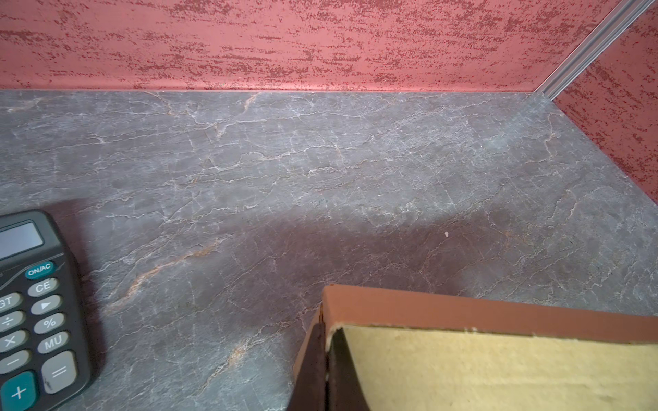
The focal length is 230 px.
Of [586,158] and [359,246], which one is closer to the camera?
[359,246]

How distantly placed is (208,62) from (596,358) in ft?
1.587

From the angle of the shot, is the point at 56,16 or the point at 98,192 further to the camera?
the point at 56,16

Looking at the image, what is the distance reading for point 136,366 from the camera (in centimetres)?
18.8

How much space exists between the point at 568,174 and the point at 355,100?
15.92 inches

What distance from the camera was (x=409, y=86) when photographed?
489 mm

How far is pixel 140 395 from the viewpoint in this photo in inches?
7.10

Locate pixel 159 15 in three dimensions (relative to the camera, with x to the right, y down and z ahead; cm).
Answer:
(-21.7, -22.9, 30.1)

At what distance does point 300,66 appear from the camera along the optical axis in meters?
0.399

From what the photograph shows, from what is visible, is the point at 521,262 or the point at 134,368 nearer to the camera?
the point at 134,368

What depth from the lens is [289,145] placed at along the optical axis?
0.337 metres

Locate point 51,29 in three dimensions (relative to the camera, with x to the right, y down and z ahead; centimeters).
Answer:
(-34.3, -20.4, 28.8)

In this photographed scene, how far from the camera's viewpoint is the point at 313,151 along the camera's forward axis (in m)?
0.339

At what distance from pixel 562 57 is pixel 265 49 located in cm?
66.2

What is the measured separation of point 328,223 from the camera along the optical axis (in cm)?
28.4

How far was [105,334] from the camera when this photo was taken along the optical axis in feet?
0.641

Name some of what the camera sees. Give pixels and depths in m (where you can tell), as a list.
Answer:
- thin box [498,366]: 0.098 m
- black calculator [32,310]

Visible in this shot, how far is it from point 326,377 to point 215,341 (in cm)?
18.0
